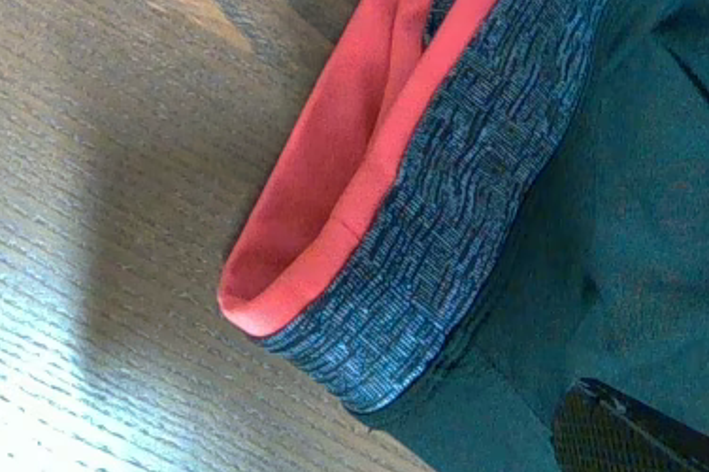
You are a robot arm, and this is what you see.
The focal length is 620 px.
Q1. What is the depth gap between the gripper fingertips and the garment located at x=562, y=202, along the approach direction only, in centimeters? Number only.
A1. 10.2

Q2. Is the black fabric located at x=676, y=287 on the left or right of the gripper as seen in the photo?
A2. right

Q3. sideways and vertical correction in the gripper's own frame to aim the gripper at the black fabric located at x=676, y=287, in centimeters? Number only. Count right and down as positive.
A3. [13.2, 4.1]

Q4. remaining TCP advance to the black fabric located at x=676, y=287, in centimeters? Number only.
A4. 9.3

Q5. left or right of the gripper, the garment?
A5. right

